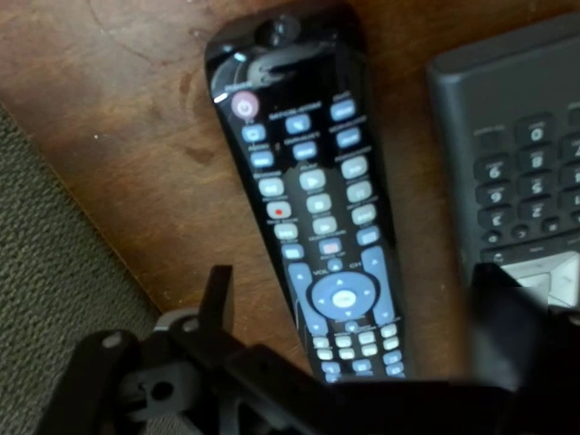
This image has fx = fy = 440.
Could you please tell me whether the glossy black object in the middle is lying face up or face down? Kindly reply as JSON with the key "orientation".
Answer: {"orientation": "face up"}
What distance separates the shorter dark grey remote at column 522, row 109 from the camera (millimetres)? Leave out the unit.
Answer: 136
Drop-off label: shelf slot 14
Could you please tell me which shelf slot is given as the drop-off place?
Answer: The drop-off place is shelf slot 14.
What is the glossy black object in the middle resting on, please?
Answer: It is resting on a brown wooden surface.
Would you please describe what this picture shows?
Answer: A black remote control and a dark grey one lie on a brown wooden surface beside some grey woven fabric, with black gripper fingers at the bottom edge.
